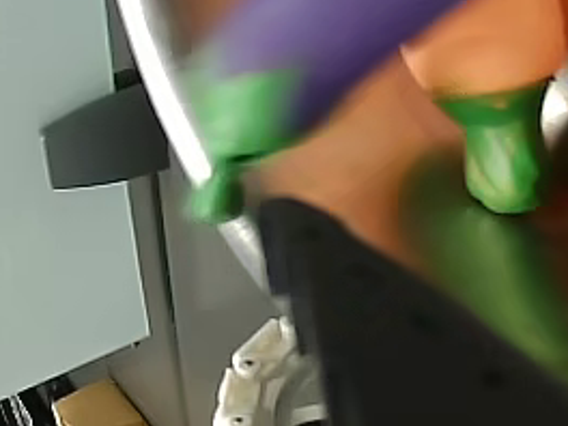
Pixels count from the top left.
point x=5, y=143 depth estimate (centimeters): 47.9
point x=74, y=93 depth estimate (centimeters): 49.1
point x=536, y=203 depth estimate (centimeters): 24.7
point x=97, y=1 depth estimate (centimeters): 48.0
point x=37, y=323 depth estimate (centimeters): 53.0
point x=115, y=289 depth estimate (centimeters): 55.2
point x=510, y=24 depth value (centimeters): 23.5
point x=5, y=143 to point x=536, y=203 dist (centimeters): 32.0
